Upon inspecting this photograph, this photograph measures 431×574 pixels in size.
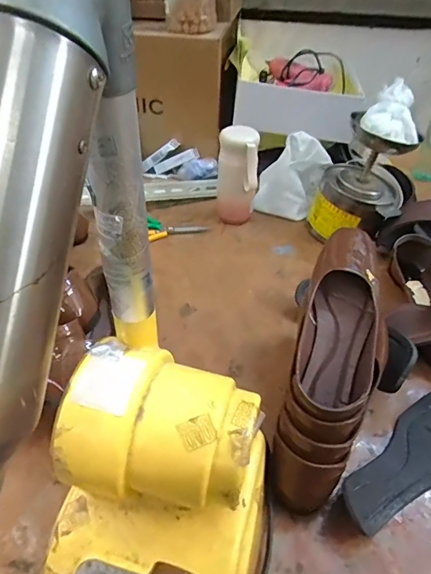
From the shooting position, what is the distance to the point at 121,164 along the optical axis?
0.851 feet

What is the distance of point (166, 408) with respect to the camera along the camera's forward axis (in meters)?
0.33

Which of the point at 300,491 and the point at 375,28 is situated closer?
the point at 300,491

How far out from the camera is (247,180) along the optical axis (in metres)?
0.78

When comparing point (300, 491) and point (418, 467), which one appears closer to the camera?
point (300, 491)

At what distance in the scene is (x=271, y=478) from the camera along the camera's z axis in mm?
460

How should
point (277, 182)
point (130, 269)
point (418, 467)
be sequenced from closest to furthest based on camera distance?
point (130, 269) < point (418, 467) < point (277, 182)

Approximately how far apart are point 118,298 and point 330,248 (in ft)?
1.09

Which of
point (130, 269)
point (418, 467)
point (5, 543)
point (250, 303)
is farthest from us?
point (250, 303)

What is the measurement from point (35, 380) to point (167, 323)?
0.49 meters

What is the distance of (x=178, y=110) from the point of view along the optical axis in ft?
3.09

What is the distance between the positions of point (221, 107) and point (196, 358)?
58.3 cm

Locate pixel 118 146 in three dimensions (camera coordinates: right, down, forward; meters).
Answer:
(-0.056, -0.082, 0.253)

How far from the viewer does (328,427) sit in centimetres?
42.9

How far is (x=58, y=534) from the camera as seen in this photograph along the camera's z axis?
38.0 cm

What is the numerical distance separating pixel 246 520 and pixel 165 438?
134 mm

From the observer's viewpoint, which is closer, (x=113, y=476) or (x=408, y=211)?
(x=113, y=476)

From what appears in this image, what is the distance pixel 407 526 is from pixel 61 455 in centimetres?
36.5

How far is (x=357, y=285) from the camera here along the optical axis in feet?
1.73

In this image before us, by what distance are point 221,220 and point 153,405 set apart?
0.57 m

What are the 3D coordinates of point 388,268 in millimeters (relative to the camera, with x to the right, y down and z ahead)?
(297, -32, 744)

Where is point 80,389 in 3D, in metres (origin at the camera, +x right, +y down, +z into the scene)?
(-0.103, 0.079, 0.332)

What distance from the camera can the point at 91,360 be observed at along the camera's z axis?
34.9 centimetres
